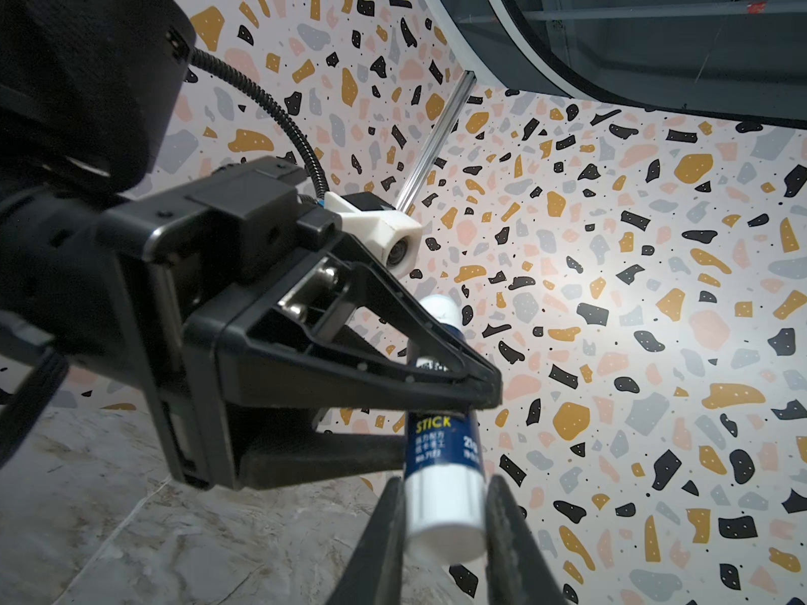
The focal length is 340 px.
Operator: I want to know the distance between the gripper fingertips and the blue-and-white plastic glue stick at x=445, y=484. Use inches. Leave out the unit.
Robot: 0.2
